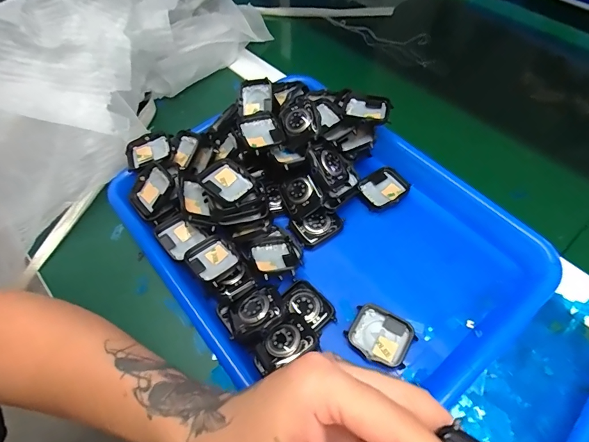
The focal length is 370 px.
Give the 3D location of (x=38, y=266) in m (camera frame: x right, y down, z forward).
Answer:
(-0.235, 0.042, 0.347)

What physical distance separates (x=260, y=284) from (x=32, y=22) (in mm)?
298

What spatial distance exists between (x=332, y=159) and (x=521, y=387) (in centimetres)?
22.7

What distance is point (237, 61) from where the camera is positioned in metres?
0.499

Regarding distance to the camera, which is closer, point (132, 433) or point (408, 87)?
point (132, 433)

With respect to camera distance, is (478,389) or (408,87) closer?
(478,389)

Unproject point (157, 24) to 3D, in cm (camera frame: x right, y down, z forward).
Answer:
(-13.0, -18.5, 35.5)

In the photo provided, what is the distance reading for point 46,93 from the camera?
1.068 feet

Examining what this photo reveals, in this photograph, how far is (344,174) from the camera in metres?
0.339

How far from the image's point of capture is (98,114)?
13.07 inches

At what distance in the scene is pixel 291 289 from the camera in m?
0.307

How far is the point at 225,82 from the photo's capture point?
0.496 metres

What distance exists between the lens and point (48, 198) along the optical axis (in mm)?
381

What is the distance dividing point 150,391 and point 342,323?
14.6cm

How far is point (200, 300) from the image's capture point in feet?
1.017

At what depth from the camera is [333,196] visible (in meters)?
0.335

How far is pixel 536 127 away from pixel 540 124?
0.010 metres

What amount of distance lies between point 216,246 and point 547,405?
0.888 feet

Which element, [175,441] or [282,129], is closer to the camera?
[175,441]

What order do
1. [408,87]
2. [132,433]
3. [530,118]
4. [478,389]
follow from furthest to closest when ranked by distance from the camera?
[530,118]
[408,87]
[478,389]
[132,433]

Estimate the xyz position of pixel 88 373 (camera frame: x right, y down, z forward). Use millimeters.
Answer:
(-124, 92, 227)

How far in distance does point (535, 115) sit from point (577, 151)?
13.8cm

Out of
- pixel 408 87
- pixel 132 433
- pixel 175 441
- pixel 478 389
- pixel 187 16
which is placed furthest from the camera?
pixel 408 87
